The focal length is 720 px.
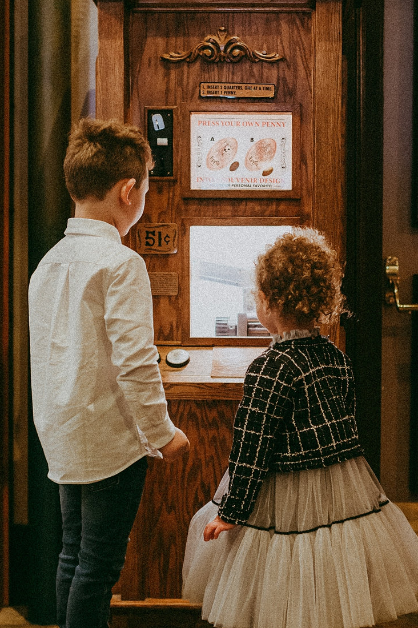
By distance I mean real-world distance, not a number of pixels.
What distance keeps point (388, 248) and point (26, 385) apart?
1.70 metres

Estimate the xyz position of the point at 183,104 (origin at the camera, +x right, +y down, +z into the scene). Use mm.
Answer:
(-88, -715, 2498)

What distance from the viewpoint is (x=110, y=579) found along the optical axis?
1965mm

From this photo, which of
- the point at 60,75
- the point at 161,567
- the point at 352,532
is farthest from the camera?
the point at 60,75

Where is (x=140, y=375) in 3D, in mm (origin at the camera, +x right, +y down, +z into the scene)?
(-172, 156, 1812)

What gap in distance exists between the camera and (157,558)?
2.39 m

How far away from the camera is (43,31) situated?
2.86 m

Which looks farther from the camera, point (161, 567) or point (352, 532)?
point (161, 567)

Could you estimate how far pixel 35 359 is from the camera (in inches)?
78.1

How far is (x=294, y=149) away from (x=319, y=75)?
249mm

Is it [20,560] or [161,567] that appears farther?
[20,560]

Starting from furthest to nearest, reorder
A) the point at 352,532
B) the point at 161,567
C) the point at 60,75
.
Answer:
the point at 60,75 → the point at 161,567 → the point at 352,532

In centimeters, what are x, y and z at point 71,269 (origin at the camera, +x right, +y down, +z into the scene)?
(-36, -12, 192)

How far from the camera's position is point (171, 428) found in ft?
6.11

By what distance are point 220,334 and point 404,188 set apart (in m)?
1.32

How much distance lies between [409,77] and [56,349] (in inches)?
86.2

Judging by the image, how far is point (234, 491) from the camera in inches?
73.9

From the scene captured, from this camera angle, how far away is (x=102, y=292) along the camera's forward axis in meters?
1.90

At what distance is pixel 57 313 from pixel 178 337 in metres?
0.65

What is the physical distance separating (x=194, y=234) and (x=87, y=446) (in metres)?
0.91

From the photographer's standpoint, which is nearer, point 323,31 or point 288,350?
point 288,350

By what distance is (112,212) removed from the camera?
2.03 m

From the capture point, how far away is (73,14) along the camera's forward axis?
3067 mm
